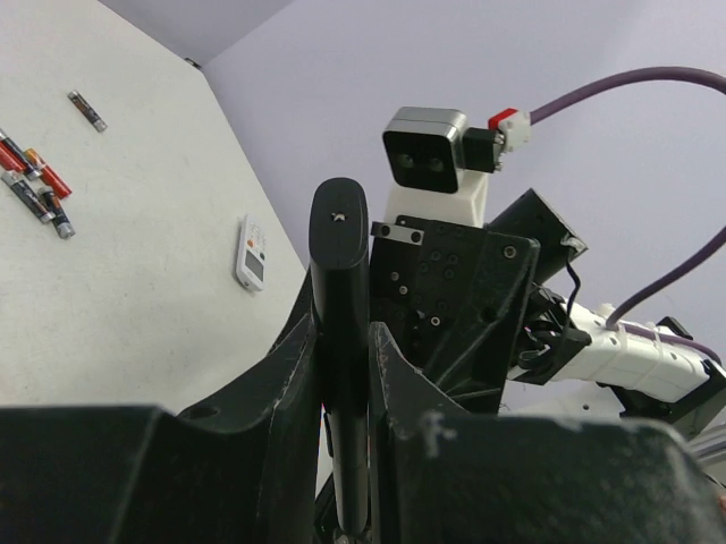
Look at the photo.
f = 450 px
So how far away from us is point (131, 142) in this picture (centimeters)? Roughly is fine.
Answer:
50 cm
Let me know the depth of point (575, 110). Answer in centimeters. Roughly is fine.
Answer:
74 cm
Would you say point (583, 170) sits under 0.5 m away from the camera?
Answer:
no
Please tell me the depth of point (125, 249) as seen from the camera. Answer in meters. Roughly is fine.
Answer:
0.41 m
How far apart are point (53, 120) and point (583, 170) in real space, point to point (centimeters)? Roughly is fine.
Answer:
74 cm
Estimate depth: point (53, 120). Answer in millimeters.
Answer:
405 mm
